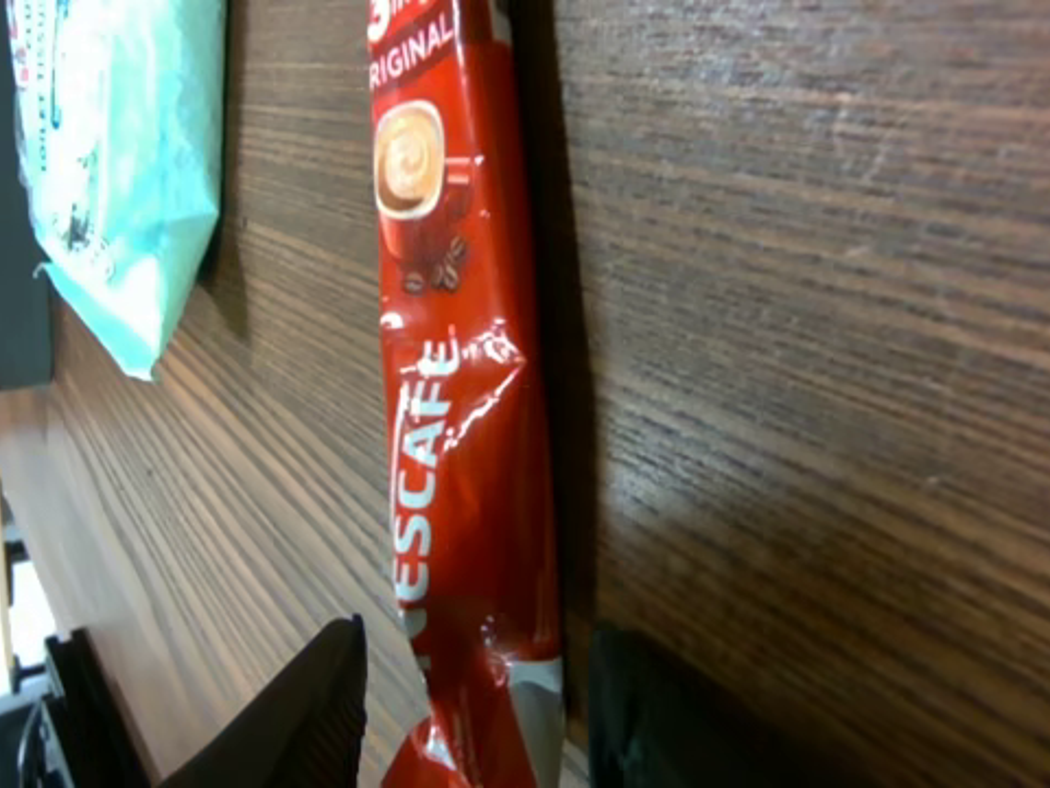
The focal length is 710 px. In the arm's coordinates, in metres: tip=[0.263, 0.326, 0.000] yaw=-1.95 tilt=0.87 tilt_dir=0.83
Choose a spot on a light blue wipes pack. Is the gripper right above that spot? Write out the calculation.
Light blue wipes pack: at (117, 62)
Where the gripper would land: (475, 652)
Offset right in the picture ≈ -0.110 m
Offset up in the picture ≈ 0.097 m
Picture right, in the arm's axes = (cos(yaw), sin(yaw)) = (cos(-1.95), sin(-1.95)) = (-0.370, -0.929)
Picture up, in the arm's axes = (-sin(yaw), cos(yaw)) = (0.929, -0.370)
Move = offset right × picture right + offset up × picture up = -0.110 × (-0.370, -0.929) + 0.097 × (0.929, -0.370) = (0.131, 0.066) m
Target = tip + move = (0.263, 0.326) + (0.131, 0.066) = (0.394, 0.392) m
Length of the move = √(0.131² + 0.066²) = 0.147 m
Lined up (within 0.02 m)? 0.147 ≥ 0.02, so no
